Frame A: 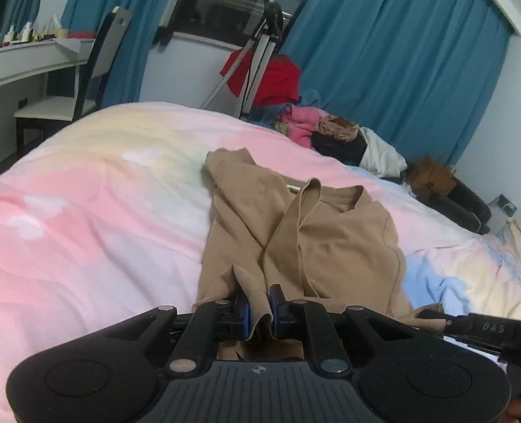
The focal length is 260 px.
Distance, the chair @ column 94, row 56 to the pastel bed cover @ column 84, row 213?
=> 1.016 m
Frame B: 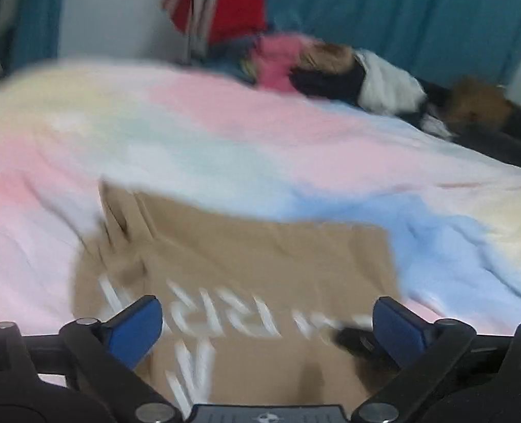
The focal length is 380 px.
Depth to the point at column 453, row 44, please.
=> 1.654 m
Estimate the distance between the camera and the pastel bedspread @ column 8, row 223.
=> 0.289 m
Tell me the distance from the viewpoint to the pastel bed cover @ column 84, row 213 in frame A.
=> 0.206 m
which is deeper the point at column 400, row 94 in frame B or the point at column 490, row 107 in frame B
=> the point at column 490, row 107 in frame B
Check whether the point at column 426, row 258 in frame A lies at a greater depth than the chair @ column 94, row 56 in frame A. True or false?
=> false
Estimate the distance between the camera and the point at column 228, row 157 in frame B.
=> 0.477 m
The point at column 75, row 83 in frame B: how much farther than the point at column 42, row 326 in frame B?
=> 0.313 m
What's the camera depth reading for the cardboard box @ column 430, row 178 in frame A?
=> 1.491 m
